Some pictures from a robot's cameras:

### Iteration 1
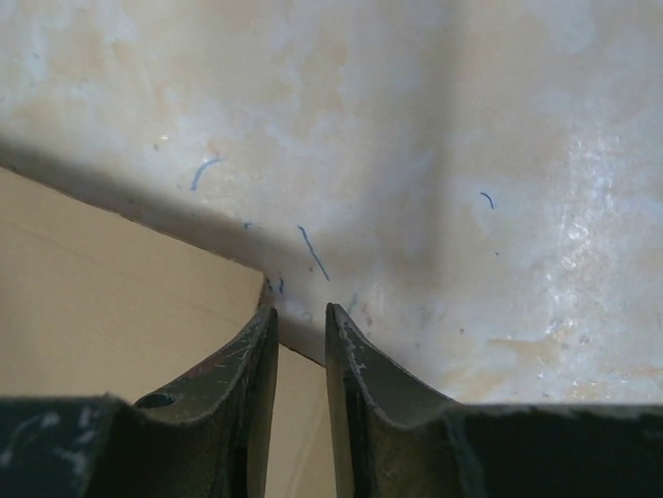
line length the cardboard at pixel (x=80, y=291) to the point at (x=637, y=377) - 0.231 m.
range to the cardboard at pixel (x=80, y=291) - 0.207 m.
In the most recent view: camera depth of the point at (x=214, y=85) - 0.165 m.
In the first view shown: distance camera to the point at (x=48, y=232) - 0.197 m.

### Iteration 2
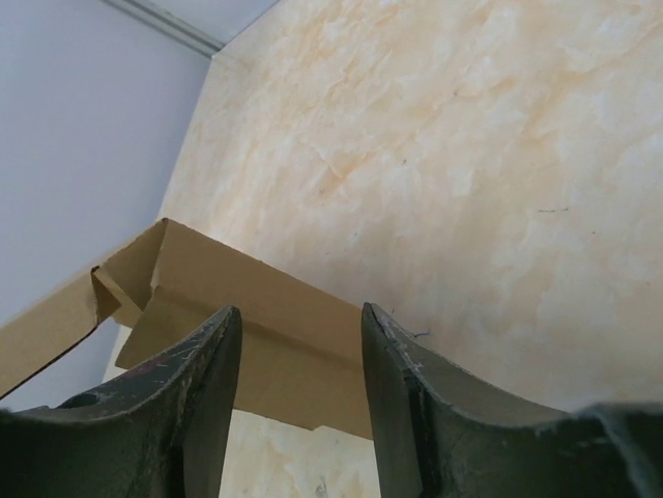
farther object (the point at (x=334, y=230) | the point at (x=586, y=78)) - The point at (x=334, y=230).
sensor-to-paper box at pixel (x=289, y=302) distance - 0.180 m.
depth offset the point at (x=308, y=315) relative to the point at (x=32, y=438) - 0.141 m.

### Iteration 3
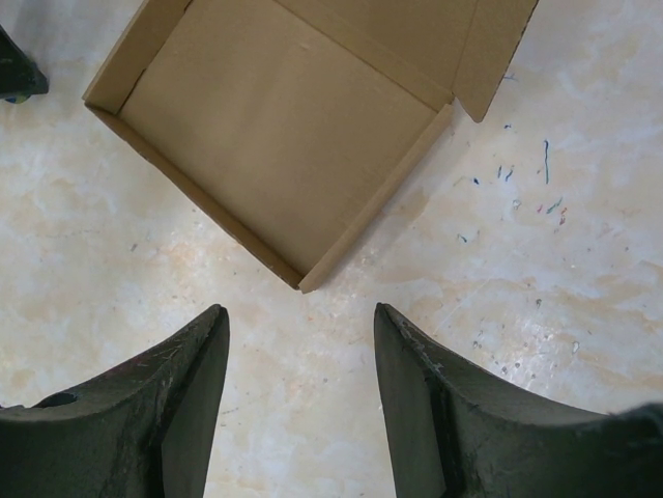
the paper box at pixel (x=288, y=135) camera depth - 0.289 m.
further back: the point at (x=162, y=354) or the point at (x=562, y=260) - The point at (x=562, y=260).

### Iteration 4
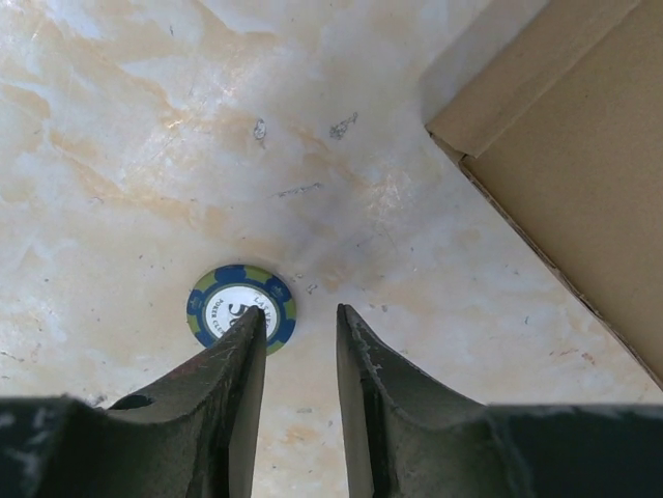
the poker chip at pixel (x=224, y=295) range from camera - 0.158 m.
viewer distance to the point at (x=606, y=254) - 0.163 m.

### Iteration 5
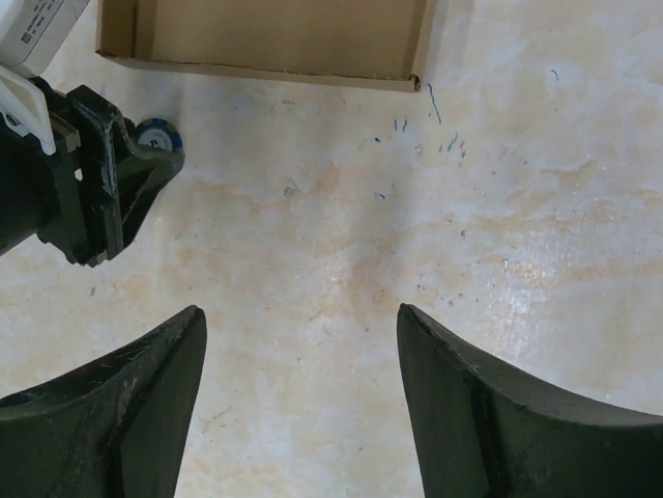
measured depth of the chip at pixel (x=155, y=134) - 0.300 m.
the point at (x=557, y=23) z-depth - 0.250 m.
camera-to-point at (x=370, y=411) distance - 0.293 m.
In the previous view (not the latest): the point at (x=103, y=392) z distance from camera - 0.176 m.
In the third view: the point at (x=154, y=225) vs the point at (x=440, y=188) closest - The point at (x=440, y=188).
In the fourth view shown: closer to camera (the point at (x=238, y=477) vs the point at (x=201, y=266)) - The point at (x=238, y=477).
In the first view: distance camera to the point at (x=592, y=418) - 0.034 m.
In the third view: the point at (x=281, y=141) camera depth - 0.291 m.
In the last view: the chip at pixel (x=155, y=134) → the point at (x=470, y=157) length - 0.205 m.
